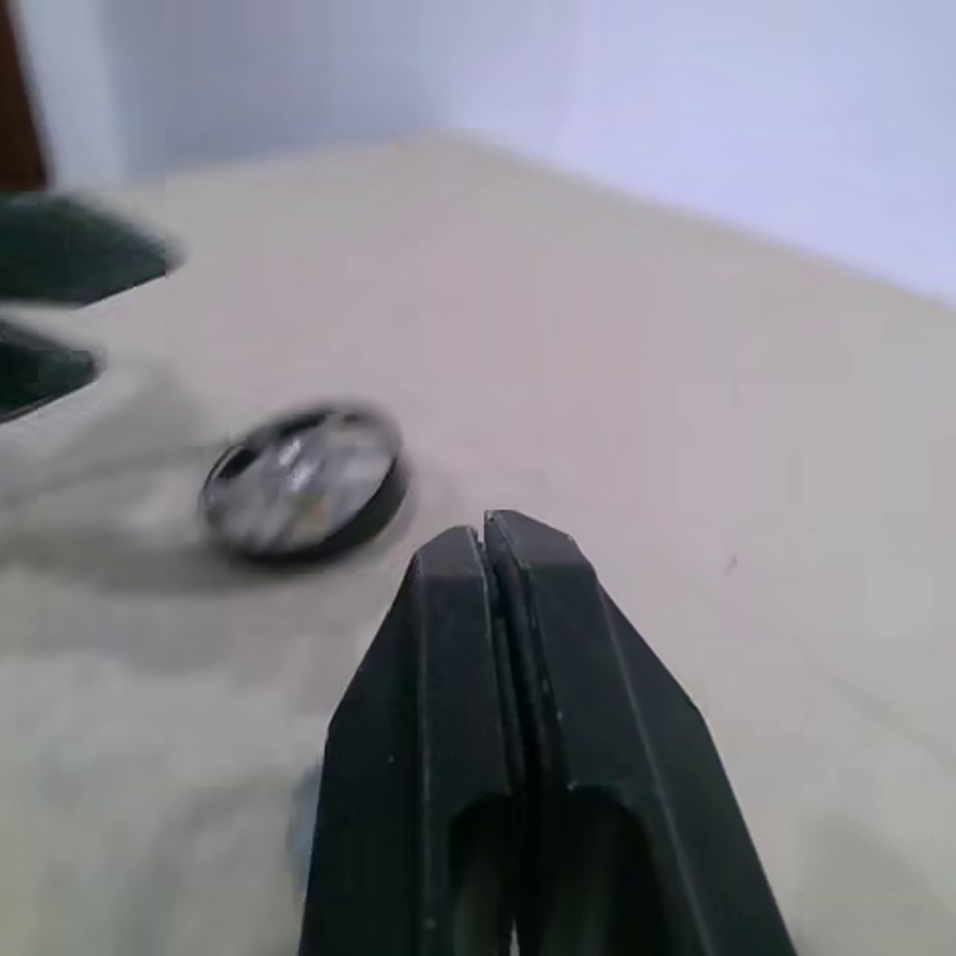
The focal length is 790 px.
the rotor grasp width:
8cm
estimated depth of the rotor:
29cm
